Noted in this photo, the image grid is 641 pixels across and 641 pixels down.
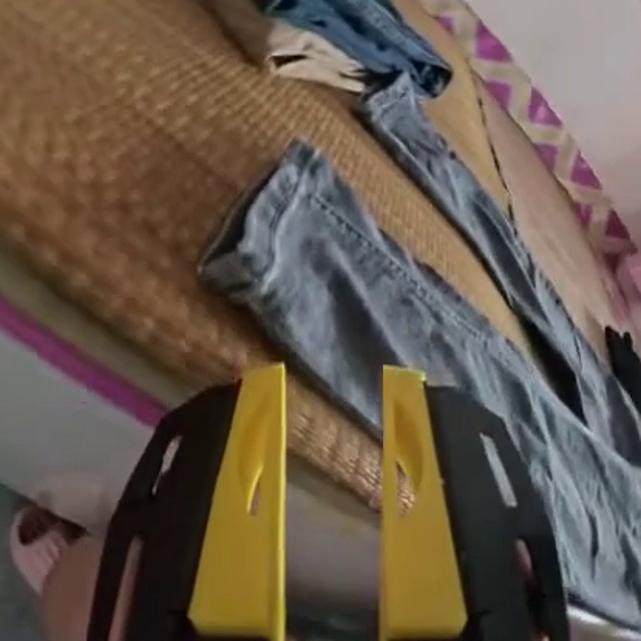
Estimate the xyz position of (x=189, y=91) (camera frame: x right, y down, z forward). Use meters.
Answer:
(-0.169, -0.296, 0.511)

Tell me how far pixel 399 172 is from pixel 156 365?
25.40 inches

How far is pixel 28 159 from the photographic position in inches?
12.43

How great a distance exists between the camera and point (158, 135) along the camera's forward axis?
1.443 ft

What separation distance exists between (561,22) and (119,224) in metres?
3.224

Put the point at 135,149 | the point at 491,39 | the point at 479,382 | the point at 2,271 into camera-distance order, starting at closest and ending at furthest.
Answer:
the point at 2,271 → the point at 135,149 → the point at 479,382 → the point at 491,39

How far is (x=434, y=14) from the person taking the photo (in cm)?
239.5

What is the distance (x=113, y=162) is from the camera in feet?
1.247

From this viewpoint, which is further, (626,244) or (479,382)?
(626,244)

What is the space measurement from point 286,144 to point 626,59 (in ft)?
10.422

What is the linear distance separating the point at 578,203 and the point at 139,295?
146.56 inches

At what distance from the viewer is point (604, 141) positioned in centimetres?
275.6

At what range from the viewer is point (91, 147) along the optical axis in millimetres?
370

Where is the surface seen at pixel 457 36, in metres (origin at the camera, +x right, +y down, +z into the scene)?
(0.876, -1.896, 2.477)

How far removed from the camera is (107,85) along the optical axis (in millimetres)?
422

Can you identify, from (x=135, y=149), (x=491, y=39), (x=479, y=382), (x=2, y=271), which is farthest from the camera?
(x=491, y=39)

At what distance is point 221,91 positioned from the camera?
559 mm

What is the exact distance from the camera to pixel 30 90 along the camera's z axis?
0.346m

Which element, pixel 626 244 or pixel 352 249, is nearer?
pixel 352 249

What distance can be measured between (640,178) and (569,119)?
820 mm

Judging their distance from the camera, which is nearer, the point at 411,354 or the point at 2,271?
the point at 2,271

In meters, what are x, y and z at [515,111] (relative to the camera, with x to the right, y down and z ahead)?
(1.366, -1.523, 2.765)

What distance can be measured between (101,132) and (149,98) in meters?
0.102
